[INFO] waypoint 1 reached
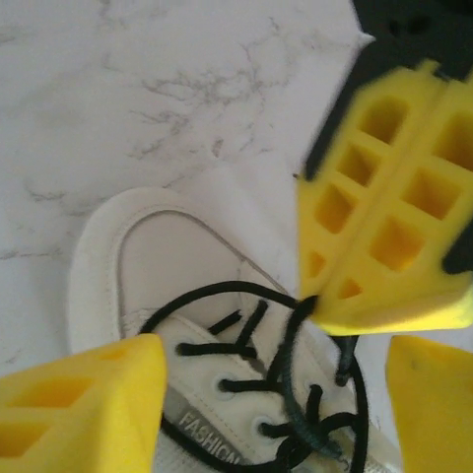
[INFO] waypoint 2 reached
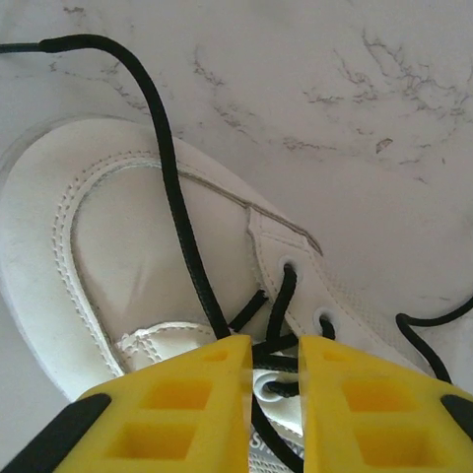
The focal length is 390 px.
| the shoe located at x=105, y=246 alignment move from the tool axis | left 4.5 centimetres; up 2.0 centimetres |
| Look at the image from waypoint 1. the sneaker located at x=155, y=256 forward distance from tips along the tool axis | 6.0 centimetres |
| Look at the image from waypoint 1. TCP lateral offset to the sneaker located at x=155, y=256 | left 4.8 centimetres |
